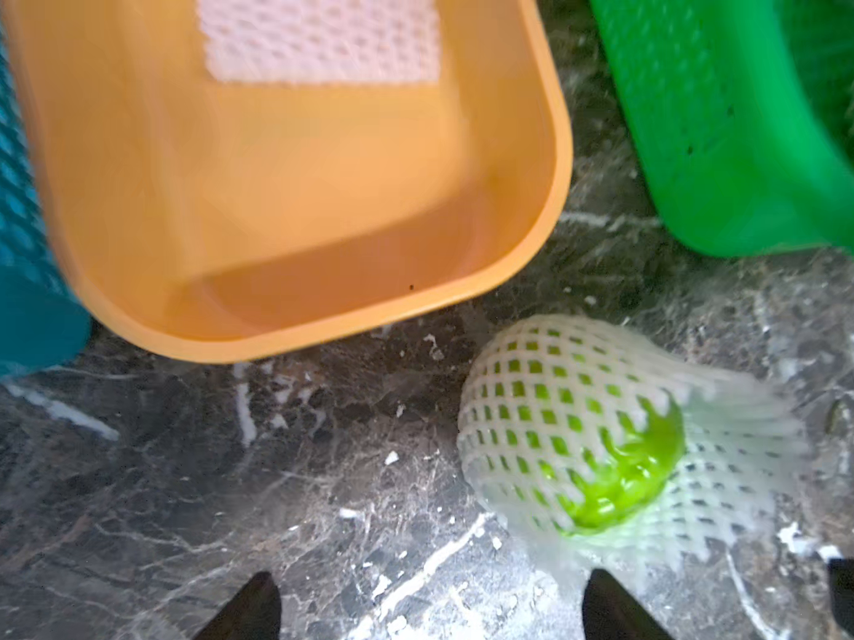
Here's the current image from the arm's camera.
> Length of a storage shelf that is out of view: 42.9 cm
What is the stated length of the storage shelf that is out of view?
42.9 cm
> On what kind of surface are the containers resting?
On a dark, marble-patterned surface
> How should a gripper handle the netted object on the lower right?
It should close gently around the rounded part, as the loose netting may slip or snag.
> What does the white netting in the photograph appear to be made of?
The white netting appears to be made of soft plastic foam.
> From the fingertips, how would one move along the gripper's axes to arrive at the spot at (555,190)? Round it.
right: 4 centimetres / up: 7 centimetres / forward: 8 centimetres
